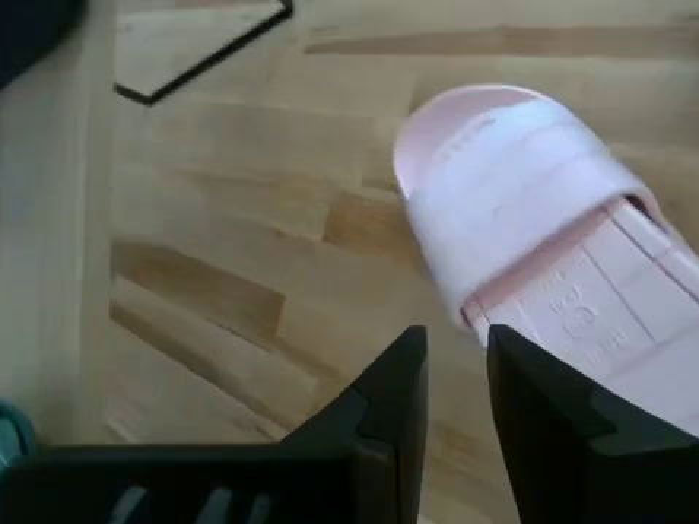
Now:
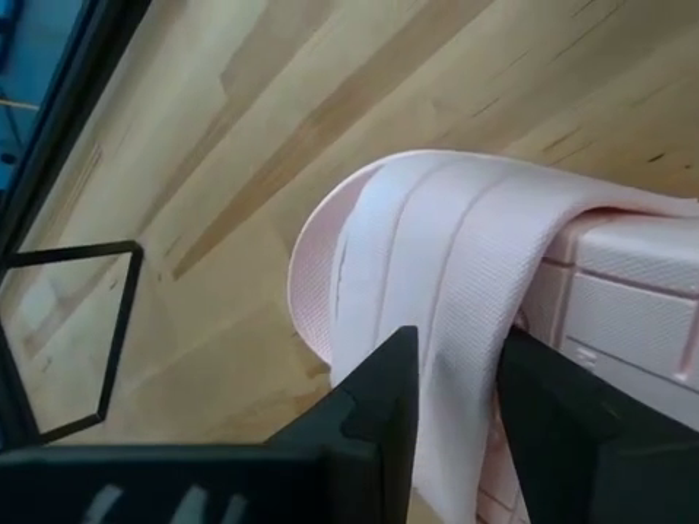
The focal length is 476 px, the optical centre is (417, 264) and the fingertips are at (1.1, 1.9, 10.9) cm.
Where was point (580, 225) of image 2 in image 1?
[624, 199]
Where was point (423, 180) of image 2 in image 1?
[554, 125]
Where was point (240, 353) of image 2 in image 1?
[320, 136]
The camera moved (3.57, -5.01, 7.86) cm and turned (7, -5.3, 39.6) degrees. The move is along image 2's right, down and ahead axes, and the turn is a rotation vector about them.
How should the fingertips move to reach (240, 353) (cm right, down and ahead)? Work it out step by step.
Same point in image 1: (320, 136)
Lens distortion: small
Corrected for the turn = (320, 136) rotated by (-7, 5.3, -39.6) degrees = (325, 267)
Parallax in y = 267 - 353 = -86 px
Pixels from centre = 267 - 264 = 3 px
Depth = (focal length × move down - pixels from centre × move ahead) / parallax = (476 × (-5.01) - 3 × 7.86) / (-86) = (-2384.76 - 23.58) / (-86) = -2408.34 / (-86) = 28.0 cm
Right of the camera ≈ -10.5 cm
Down from the camera ≈ 5.3 cm
From the fingertips = (right, down, depth) - fingertips = (-10.5, 5.3, 28.0) - (1.1, 1.9, 10.9) = (-11.6, 3.4, 17.1) cm
Between the fingers? no
